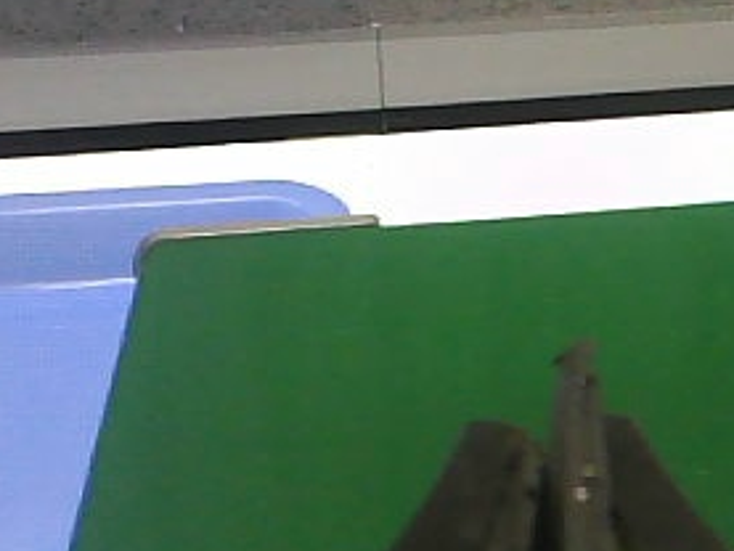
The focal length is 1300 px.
How far is it from the spot at (613, 329) over to the spot at (115, 456)?
A) 0.069 m B) 0.639 m C) 0.304 m D) 0.145 m
D)
Please determine how far apart the spot at (250, 258) and the spot at (311, 194) are.
A) 0.382 m B) 0.099 m C) 0.244 m D) 0.156 m
B)
Tell me: the spot at (250, 258) or the spot at (115, 456), which is nearer the camera?
A) the spot at (250, 258) B) the spot at (115, 456)
B)
Give me the range from the camera to the spot at (311, 194).
A) 0.320 m B) 0.524 m
B)
Please report the distance between the lens and the spot at (247, 131).
A) 0.132 m B) 0.622 m C) 1.348 m D) 0.287 m
B)
Which of the spot at (202, 396) and the spot at (255, 91) is the camera farther from?
A) the spot at (255, 91) B) the spot at (202, 396)
A)
